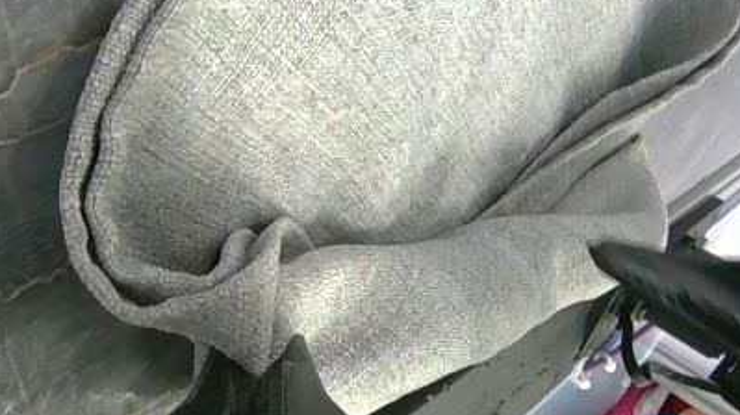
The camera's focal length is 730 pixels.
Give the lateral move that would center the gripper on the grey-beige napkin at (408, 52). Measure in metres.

0.03 m to the right

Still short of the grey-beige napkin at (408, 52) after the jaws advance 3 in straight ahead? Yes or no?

no

